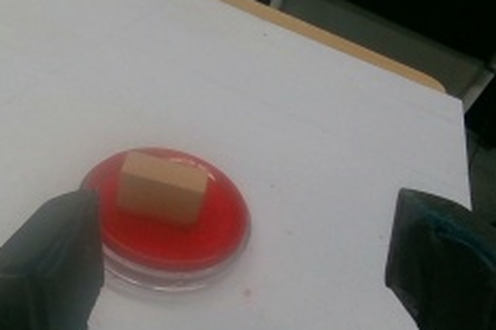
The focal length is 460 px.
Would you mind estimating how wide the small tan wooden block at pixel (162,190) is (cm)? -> 2.4 cm
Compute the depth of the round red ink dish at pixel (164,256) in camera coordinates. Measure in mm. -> 188 mm
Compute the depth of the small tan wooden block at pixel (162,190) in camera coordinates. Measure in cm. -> 18.9 cm
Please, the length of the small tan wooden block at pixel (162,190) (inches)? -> 1.4 in
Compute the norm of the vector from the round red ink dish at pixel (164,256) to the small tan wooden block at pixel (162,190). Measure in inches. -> 1.1 in
